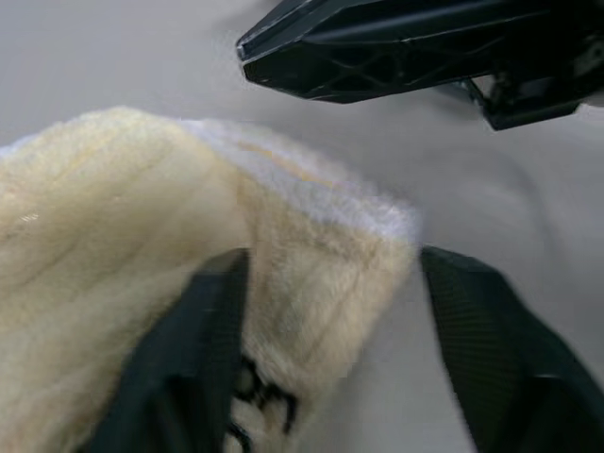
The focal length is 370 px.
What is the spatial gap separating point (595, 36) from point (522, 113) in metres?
0.025

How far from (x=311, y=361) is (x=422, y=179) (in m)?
0.112

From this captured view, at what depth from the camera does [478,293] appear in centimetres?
7.5

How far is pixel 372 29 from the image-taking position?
0.087m

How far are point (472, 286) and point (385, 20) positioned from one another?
64 millimetres

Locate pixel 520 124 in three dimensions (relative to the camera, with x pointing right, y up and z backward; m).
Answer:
(0.067, 0.032, -0.112)

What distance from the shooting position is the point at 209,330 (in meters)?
0.065

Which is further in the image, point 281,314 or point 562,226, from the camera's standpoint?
point 562,226

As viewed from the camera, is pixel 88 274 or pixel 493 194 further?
pixel 493 194

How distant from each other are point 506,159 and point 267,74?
6.19 inches

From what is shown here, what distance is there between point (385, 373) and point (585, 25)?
0.101m

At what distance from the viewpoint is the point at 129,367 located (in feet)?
0.203

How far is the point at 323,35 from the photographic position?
8.9 centimetres

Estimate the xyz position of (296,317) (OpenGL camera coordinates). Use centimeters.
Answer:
(-0.1, -2.4, -10.1)

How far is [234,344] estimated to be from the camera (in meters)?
0.077

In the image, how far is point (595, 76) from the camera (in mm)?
94

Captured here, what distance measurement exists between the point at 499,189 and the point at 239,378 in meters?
0.157

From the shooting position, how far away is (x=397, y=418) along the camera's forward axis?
0.106m

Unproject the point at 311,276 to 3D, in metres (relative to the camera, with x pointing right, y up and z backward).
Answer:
(0.003, -0.014, -0.106)

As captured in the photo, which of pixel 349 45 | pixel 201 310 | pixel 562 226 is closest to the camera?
pixel 201 310

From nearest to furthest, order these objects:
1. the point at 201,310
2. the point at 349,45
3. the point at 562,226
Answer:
the point at 201,310 → the point at 349,45 → the point at 562,226

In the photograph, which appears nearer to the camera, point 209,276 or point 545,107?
point 209,276

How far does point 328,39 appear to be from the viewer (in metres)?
0.089
